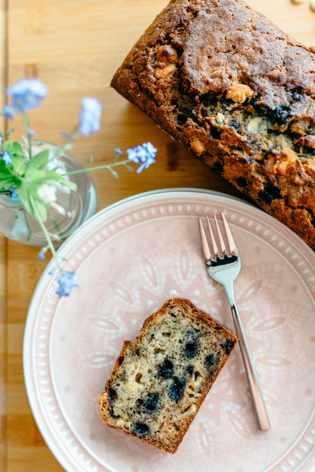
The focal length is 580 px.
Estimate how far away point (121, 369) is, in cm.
40.7
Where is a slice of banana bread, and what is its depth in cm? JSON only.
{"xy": [165, 374], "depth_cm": 40.3}
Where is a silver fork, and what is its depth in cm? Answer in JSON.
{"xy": [227, 278], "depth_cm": 41.4}
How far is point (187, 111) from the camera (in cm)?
38.2
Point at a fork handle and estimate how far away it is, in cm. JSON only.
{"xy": [248, 367], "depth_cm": 40.9}
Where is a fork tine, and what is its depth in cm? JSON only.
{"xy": [204, 242], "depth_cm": 41.4}
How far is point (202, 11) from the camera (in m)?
0.383
